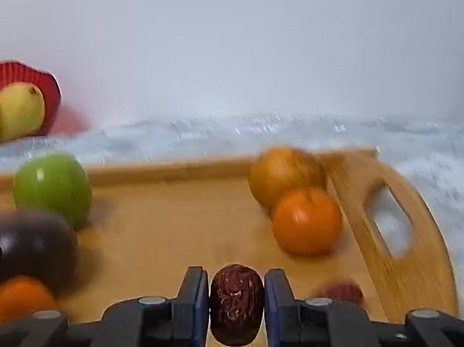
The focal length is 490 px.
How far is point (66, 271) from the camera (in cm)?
26.2
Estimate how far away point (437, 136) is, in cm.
55.6
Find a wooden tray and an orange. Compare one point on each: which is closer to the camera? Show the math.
Wooden tray: at (156, 219), depth ≈ 35.1 cm
Orange: at (305, 217), depth ≈ 27.8 cm
Compare the depths: 27.8 < 35.1
Closer: orange
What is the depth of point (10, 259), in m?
0.238
